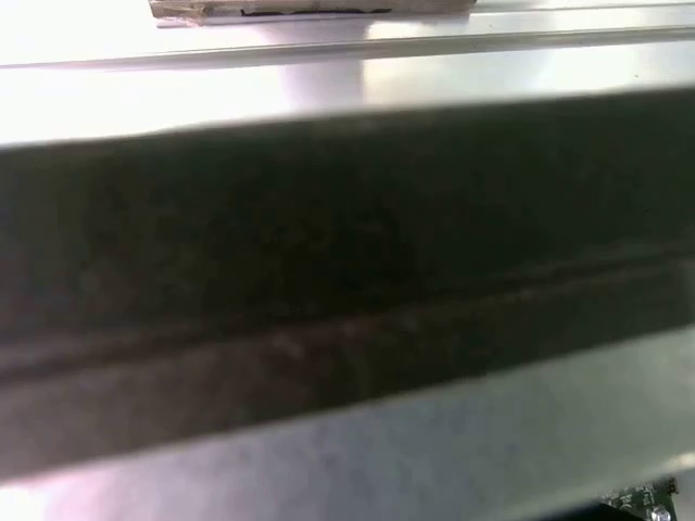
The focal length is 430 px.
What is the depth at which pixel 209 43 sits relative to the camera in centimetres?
19.7

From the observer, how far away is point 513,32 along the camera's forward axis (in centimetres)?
22.9

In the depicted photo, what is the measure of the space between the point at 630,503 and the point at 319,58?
0.24 meters

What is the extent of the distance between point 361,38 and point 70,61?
13.2 centimetres

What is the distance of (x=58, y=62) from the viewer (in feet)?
0.60

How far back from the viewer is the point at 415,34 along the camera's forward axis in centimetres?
21.7

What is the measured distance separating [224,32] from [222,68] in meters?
0.02

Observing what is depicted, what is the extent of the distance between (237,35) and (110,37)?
0.182 feet

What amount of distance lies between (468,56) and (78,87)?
7.33 inches

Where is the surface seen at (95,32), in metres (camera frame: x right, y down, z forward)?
(-0.110, -0.103, 0.188)

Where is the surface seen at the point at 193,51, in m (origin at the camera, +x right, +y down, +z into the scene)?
(-0.069, -0.098, 0.195)

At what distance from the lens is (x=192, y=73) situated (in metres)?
0.20

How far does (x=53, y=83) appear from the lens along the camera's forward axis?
183 millimetres

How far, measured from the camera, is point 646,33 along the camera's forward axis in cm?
24.7

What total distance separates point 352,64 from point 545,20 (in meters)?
0.12

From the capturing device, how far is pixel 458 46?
0.22 metres

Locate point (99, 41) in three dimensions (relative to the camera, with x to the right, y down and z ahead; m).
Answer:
(-0.108, -0.099, 0.188)

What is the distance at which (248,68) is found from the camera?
0.655ft
